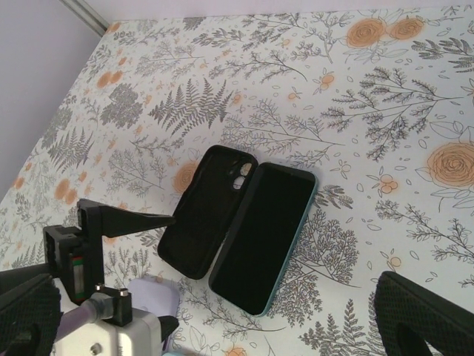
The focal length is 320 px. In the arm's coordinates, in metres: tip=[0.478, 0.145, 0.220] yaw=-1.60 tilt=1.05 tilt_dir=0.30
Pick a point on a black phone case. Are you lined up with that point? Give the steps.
Black phone case: at (191, 241)
Where the gripper would land, going straight down: (352, 336)
Error right in the image: about -0.155 m
Error up in the image: about 0.104 m
Image right, in the arm's axes = (cos(yaw), sin(yaw)) = (cos(-1.60), sin(-1.60)) = (-0.029, -1.000)
Image up, in the arm's axes = (-sin(yaw), cos(yaw)) = (1.000, -0.029)
Move = error right * image right + error up * image up = -0.155 * (-0.029, -1.000) + 0.104 * (1.000, -0.029) = (0.108, 0.152) m
New position = tip + move = (0.478, 0.145) + (0.108, 0.152) = (0.586, 0.297) m
Distance to move = sqrt(0.108^2 + 0.152^2) = 0.186 m
Lined up (within 0.02 m)? 0.186 >= 0.02, so no
